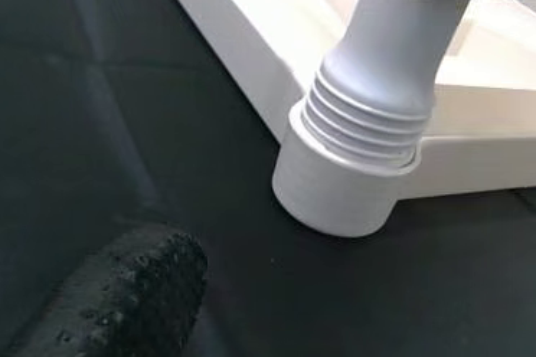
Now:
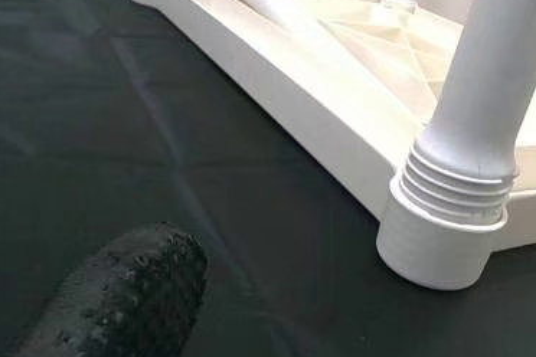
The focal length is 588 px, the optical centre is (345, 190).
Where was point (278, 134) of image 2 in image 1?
[197, 42]
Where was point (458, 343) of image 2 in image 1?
[336, 298]
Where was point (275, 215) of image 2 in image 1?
[162, 132]
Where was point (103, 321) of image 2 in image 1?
on the gripper
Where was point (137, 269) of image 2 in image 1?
on the gripper
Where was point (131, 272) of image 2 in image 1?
on the gripper
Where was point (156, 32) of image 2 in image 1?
out of view
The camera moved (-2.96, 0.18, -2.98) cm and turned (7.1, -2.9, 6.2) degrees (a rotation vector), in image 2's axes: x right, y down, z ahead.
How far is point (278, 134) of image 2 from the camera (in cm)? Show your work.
Same point in image 1: (197, 42)
Lens distortion: small
Without the rotation = (197, 42) rotated by (-7.1, 2.9, -6.2) degrees = (220, 133)
Shift in x = 220 - 278 = -58 px
Pixels from centre = 220 - 345 = -125 px
Depth = (focal length * move right - pixels from centre * move ahead) / shift = (588 * (-2.96) - (-125) * (-2.98)) / (-58) = (-1740.48 - 372.5) / (-58) = -2112.98 / (-58) = 36.4 cm
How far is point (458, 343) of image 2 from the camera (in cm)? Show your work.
Same point in image 1: (336, 298)
Lens distortion: small
Without the rotation = (336, 298) rotated by (-7.1, 2.9, -6.2) degrees = (382, 374)
Shift in x = 382 - 458 = -76 px
Pixels from centre = 382 - 345 = 37 px
Depth = (focal length * move right - pixels from centre * move ahead) / shift = (588 * (-2.96) - 37 * (-2.98)) / (-76) = (-1740.48 - (-110.26)) / (-76) = -1630.22 / (-76) = 21.5 cm
